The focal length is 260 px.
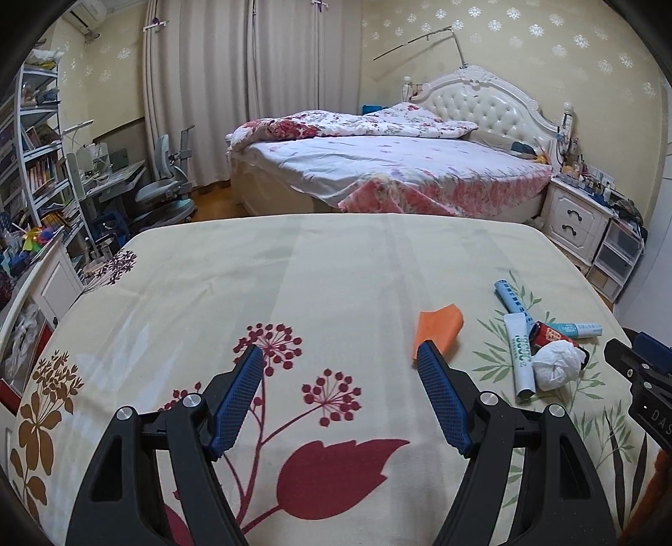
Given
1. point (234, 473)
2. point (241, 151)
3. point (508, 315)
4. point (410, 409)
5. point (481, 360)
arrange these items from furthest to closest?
point (241, 151)
point (508, 315)
point (481, 360)
point (410, 409)
point (234, 473)

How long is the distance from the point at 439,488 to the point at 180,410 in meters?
0.144

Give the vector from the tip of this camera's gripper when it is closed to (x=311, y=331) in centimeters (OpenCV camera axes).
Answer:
(-2.3, 0.6, 8.0)

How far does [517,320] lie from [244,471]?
0.254 meters

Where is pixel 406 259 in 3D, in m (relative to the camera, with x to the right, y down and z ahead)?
(0.077, -0.027, 0.292)

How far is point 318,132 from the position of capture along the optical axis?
3.672ft

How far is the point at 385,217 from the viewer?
37.8cm

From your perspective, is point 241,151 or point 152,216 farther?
point 152,216

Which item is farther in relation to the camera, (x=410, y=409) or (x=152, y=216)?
(x=152, y=216)

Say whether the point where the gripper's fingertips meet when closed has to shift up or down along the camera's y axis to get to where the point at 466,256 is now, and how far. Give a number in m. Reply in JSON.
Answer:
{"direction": "up", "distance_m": 0.068}

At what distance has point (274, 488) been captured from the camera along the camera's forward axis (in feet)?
0.366

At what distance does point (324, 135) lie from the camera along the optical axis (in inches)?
44.62

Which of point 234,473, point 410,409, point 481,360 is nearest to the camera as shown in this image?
point 234,473

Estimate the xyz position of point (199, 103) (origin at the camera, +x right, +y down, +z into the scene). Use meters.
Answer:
(-1.359, -1.736, 1.766)

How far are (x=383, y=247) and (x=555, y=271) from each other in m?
0.259

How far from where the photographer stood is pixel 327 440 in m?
0.139

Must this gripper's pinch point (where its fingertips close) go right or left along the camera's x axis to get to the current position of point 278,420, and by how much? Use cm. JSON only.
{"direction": "left", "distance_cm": 4.0}

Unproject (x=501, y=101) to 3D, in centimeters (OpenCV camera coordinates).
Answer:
(138.7, -155.4, 146.2)

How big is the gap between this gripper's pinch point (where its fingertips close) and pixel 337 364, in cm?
6.1

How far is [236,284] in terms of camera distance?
25.8cm

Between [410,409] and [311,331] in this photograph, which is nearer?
[410,409]

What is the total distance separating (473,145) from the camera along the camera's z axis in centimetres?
137.9

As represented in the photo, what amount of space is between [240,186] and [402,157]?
147.8 centimetres

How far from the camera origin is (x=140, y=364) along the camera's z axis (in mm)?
170

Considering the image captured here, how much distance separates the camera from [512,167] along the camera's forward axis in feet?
3.288

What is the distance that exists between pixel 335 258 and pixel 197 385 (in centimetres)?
19.8

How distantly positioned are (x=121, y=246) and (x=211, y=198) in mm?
1218
